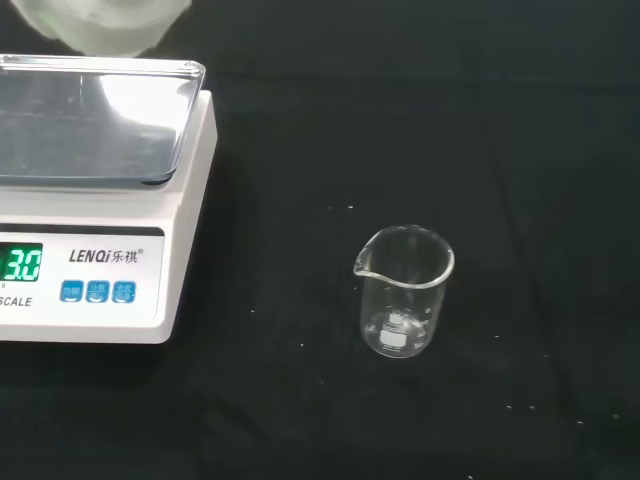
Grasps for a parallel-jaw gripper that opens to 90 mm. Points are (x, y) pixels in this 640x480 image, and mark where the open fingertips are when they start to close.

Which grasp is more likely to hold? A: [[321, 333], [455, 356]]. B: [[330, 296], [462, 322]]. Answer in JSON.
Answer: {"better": "B", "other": "misses"}

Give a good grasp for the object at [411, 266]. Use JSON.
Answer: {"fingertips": [[340, 271], [462, 298]]}

